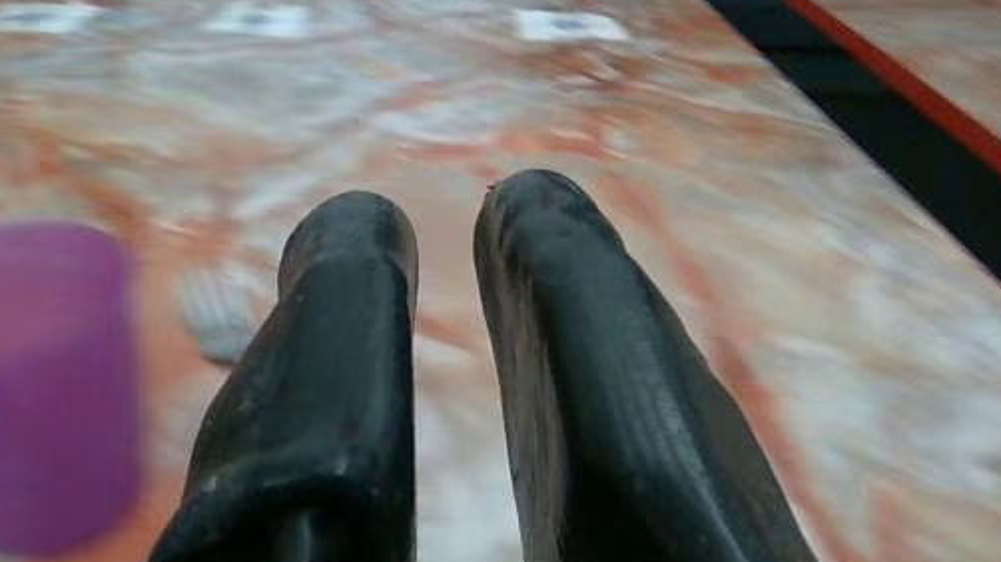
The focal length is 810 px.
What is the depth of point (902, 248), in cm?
41.8
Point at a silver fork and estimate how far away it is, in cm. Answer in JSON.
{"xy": [216, 305], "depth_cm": 35.9}
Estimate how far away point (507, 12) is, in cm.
82.9
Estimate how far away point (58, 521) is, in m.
0.24
